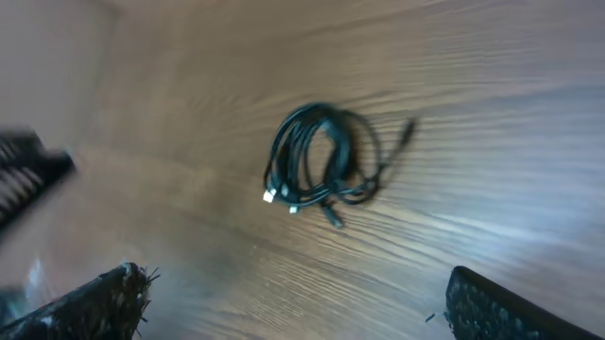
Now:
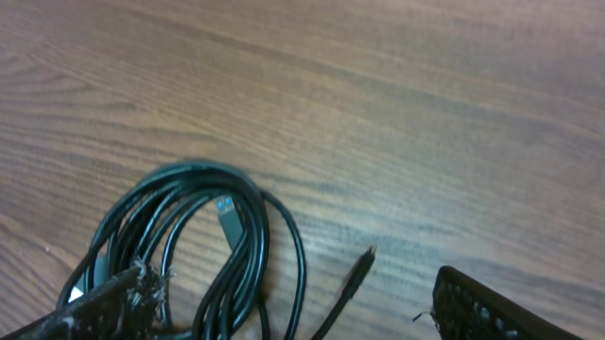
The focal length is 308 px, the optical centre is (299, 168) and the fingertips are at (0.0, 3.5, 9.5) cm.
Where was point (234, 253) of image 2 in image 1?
[333, 144]
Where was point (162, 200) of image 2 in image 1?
[293, 131]
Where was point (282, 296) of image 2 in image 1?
[367, 161]
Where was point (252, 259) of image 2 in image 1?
[343, 144]
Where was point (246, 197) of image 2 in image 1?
[334, 116]
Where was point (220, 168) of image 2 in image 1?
[317, 105]
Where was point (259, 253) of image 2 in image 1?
[346, 141]
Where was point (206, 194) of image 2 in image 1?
[315, 122]
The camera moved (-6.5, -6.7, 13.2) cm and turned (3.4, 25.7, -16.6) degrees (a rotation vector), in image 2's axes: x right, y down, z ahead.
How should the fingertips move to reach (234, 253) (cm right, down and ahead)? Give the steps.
In image 1: (333, 144)
Lens distortion: small
With the camera's turn undone = (333, 144) rotated by (-3.4, -25.7, 16.6) degrees = (196, 152)
Disparity in y = 152 − 253 = -101 px
Pixels from centre = 152 − 168 = -16 px
Depth = (focal length × move down − pixels from centre × move ahead) ÷ disparity = (308 × (-6.7) − (-16) × 13.2) ÷ (-101) = (-2063.6 − (-211.2)) ÷ (-101) = -1852.4 ÷ (-101) = 18.3 cm
Right of the camera = (x − centre x) × depth ÷ focal length = (234 − 299) × 18.3 ÷ 308 = -3.9 cm
Down from the camera = (y − centre y) × depth ÷ focal length = (253 − 168) × 18.3 ÷ 308 = 5.1 cm
Offset = (right, down, depth) − fingertips = (-3.9, 5.1, 18.3) − (0.0, 3.5, 9.5) = (-3.9, 1.6, 8.8) cm
Between the fingers? no
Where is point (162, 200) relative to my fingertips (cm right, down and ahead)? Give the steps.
In image 1: (293, 131)
Lens distortion: small
With the camera's turn undone = (293, 131) rotated by (-3.4, -25.7, 16.6) degrees = (156, 125)
Disparity in y = 125 − 200 = -75 px
Pixels from centre = 125 − 168 = -43 px
Depth = (focal length × move down − pixels from centre × move ahead) ÷ disparity = (308 × (-6.7) − (-43) × 13.2) ÷ (-75) = (-2063.6 − (-567.6)) ÷ (-75) = -1496 ÷ (-75) = 19.9 cm
Right of the camera ≈ -9.0 cm
Down from the camera ≈ 2.1 cm
Offset = (right, down, depth) − fingertips = (-9.0, 2.1, 19.9) − (0.0, 3.5, 9.5) = (-9.0, -1.4, 10.4) cm
Between the fingers? no
